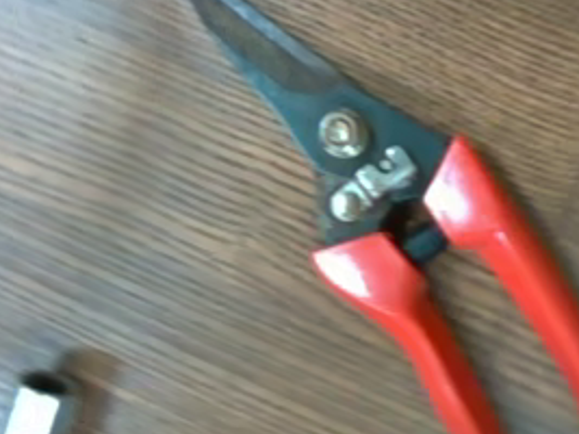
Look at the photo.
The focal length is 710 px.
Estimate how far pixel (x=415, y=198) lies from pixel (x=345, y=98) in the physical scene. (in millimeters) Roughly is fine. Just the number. 31
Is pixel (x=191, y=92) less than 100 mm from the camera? no
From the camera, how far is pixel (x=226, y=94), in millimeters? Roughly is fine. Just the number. 196
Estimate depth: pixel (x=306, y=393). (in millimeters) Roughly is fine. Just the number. 197
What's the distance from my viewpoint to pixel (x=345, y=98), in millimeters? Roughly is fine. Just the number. 180
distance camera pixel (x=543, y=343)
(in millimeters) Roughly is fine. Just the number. 180
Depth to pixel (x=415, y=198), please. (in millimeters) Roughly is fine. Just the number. 176
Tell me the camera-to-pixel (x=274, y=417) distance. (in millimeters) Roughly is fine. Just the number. 199
